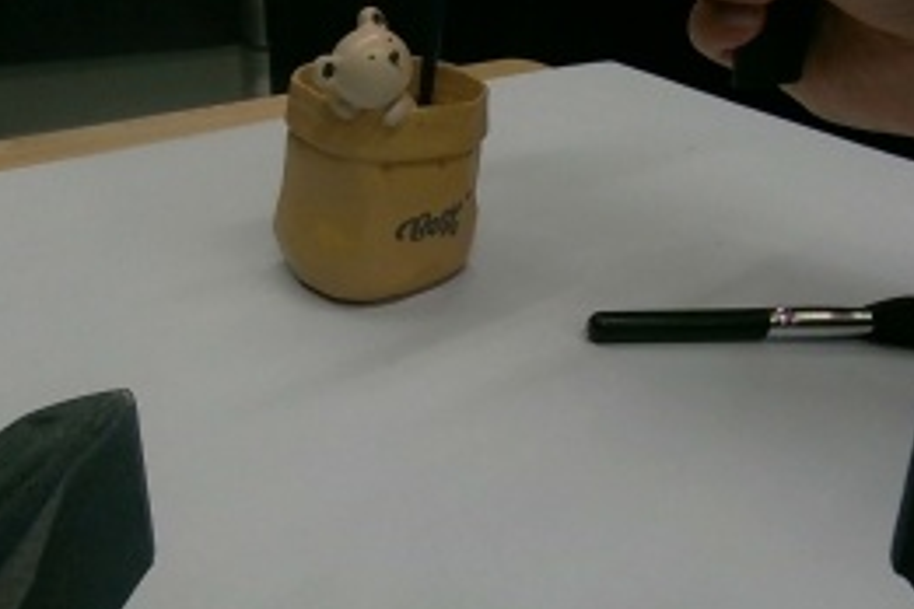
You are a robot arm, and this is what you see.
the pot distance from viewpoint (mm)	278
estimated width of the pot (mm)	74
